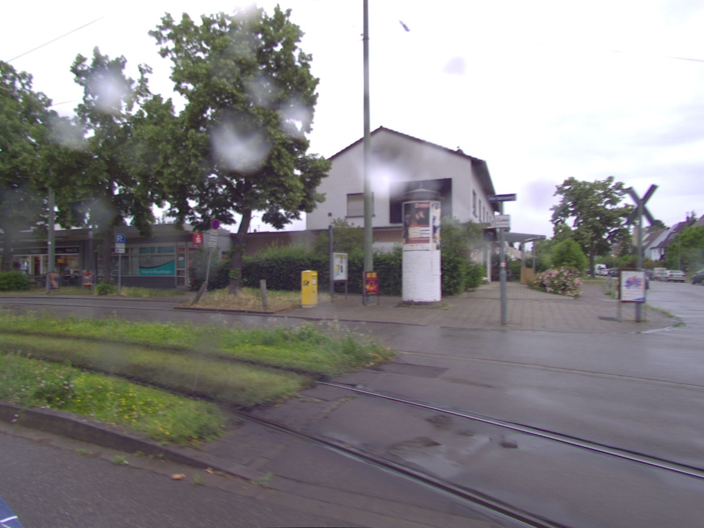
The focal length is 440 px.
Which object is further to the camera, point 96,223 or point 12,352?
point 96,223

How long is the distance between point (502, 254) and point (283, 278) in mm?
18187

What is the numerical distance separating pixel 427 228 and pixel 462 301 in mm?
3981

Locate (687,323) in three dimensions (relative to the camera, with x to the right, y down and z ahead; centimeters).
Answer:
(988, 172, 1372)

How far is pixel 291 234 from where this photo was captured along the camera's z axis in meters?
27.3

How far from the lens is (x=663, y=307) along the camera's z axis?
17.2 meters

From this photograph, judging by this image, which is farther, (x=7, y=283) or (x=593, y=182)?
(x=593, y=182)

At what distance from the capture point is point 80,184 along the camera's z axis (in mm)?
18759

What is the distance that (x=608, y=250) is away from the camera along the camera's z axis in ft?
181

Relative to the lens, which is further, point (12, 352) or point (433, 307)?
point (433, 307)

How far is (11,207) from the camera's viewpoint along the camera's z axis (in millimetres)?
22592

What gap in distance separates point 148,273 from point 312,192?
14.7 meters

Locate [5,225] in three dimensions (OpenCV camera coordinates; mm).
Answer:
(-19230, -2089, 23098)

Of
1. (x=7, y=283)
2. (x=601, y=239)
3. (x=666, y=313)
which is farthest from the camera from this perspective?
(x=601, y=239)

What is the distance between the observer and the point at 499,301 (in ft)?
59.4

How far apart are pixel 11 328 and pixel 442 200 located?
1341 cm

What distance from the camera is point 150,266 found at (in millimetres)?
27914

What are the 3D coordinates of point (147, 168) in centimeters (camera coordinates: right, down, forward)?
(-907, -412, 1887)

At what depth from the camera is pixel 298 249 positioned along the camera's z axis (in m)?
25.0

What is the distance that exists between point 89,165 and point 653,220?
22.0 m

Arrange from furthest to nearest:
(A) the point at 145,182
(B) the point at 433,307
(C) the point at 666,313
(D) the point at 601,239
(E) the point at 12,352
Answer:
1. (D) the point at 601,239
2. (A) the point at 145,182
3. (C) the point at 666,313
4. (B) the point at 433,307
5. (E) the point at 12,352

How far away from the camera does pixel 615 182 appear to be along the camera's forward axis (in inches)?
2099

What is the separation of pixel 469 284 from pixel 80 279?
26.3 m
